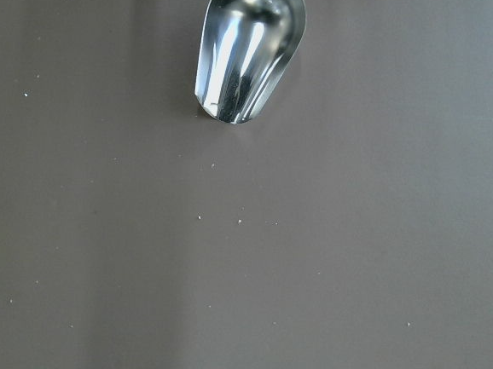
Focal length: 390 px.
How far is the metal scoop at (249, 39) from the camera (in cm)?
38.2
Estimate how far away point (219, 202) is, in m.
0.40
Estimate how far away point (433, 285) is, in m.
0.39
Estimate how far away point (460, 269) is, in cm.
38.7
